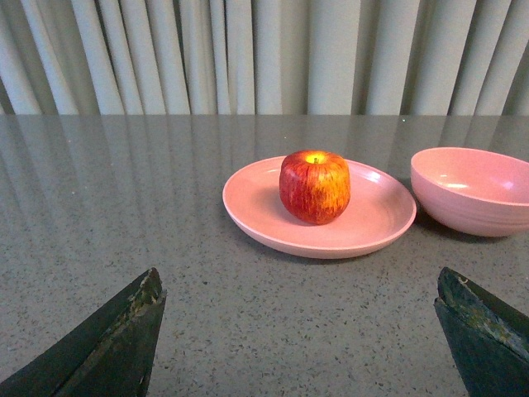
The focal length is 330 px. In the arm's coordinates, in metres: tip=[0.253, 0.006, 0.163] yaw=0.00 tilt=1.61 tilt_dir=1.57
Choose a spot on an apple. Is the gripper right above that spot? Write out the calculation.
Apple: pixel (315, 181)
Where the gripper would land: below the picture
Offset right in the picture ≈ 0.039 m
Offset up in the picture ≈ 0.194 m
Picture right, in the arm's axes = (cos(yaw), sin(yaw)) = (cos(0.00), sin(0.00)) = (1.000, 0.000)
Picture up, in the arm's axes = (-sin(yaw), cos(yaw)) = (0.000, 1.000)
Move = offset right · picture right + offset up · picture up = 0.039 · (1.000, 0.000) + 0.194 · (0.000, 1.000) = (0.039, 0.194) m
Target = tip + move = (0.253, 0.006) + (0.039, 0.194) = (0.292, 0.200) m
Distance to move = √(0.039² + 0.194²) = 0.198 m
Lined up (within 0.02 m)? 0.198 ≥ 0.02, so no
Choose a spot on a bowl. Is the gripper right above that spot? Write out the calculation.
Bowl: pixel (489, 207)
Where the gripper would land: below the picture
Offset right in the picture ≈ 0.184 m
Offset up in the picture ≈ 0.164 m
Picture right, in the arm's axes = (cos(yaw), sin(yaw)) = (cos(0.00), sin(0.00)) = (1.000, 0.000)
Picture up, in the arm's axes = (-sin(yaw), cos(yaw)) = (0.000, 1.000)
Move = offset right · picture right + offset up · picture up = 0.184 · (1.000, 0.000) + 0.164 · (0.000, 1.000) = (0.184, 0.164) m
Target = tip + move = (0.253, 0.006) + (0.184, 0.164) = (0.437, 0.170) m
Distance to move = √(0.184² + 0.164²) = 0.246 m
Lined up (within 0.02 m)? 0.246 ≥ 0.02, so no
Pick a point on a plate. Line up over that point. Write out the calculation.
Plate: pixel (381, 211)
Where the gripper would land: below the picture
Offset right in the picture ≈ 0.120 m
Offset up in the picture ≈ 0.230 m
Picture right, in the arm's axes = (cos(yaw), sin(yaw)) = (cos(0.00), sin(0.00)) = (1.000, 0.000)
Picture up, in the arm's axes = (-sin(yaw), cos(yaw)) = (0.000, 1.000)
Move = offset right · picture right + offset up · picture up = 0.120 · (1.000, 0.000) + 0.230 · (0.000, 1.000) = (0.120, 0.230) m
Target = tip + move = (0.253, 0.006) + (0.120, 0.230) = (0.373, 0.236) m
Distance to move = √(0.120² + 0.230²) = 0.259 m
Lined up to begin with (within 0.02 m)? 0.259 ≥ 0.02, so no
